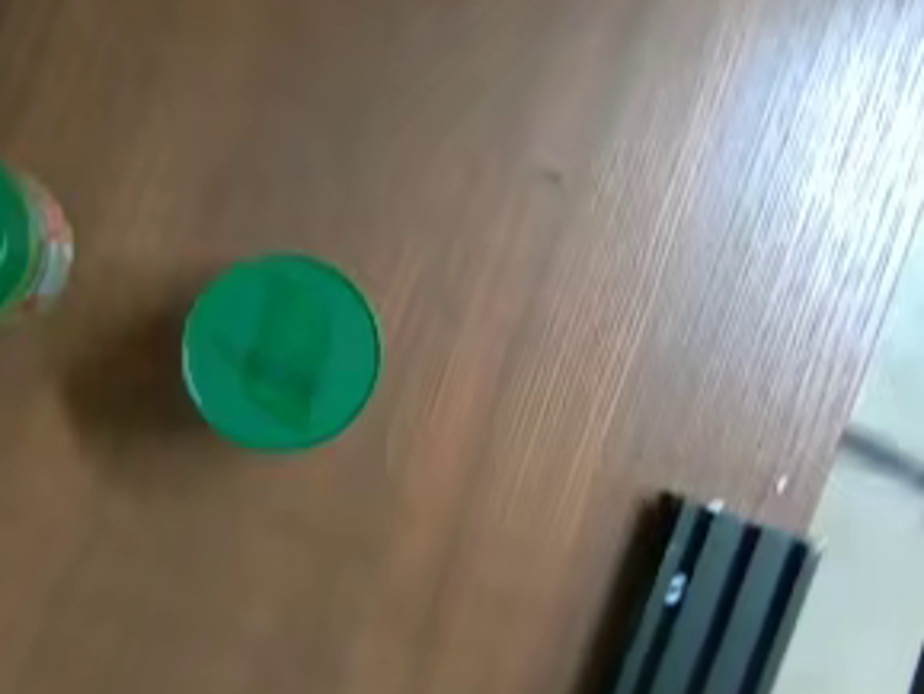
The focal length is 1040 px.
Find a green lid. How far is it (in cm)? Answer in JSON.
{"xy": [282, 327], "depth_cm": 34.0}
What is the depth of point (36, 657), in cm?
41.7
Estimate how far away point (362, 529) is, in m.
0.42
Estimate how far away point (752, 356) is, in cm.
42.8
